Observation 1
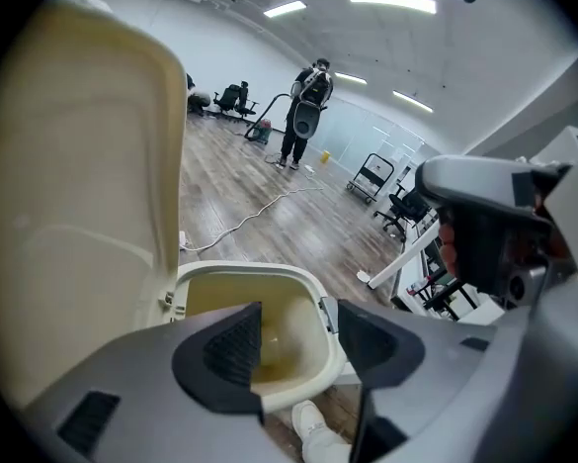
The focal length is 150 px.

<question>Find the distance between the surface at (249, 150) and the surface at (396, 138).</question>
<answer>465.5 cm</answer>
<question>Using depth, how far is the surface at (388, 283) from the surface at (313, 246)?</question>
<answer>73.8 cm</answer>
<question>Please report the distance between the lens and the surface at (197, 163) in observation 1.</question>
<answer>119.9 cm</answer>
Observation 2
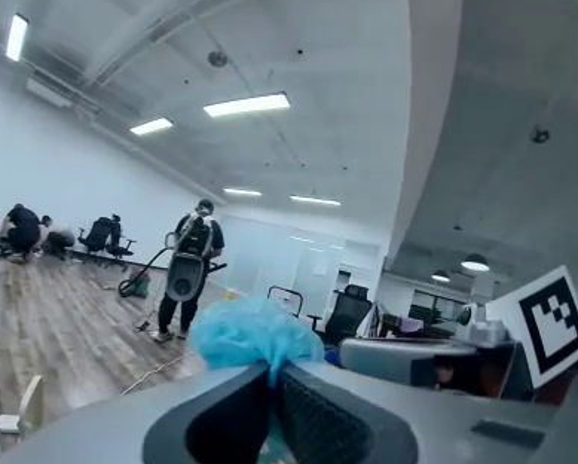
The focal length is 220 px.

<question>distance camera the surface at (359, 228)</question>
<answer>568.6 cm</answer>
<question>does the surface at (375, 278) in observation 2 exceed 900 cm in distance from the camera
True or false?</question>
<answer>False</answer>
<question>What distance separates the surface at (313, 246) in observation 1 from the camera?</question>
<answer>102.6 cm</answer>
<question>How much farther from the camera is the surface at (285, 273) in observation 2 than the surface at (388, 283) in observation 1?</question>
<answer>474.9 cm</answer>
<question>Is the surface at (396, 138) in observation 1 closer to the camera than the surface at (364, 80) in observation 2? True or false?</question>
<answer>False</answer>
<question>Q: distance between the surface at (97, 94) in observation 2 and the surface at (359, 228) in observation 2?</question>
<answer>655.9 cm</answer>
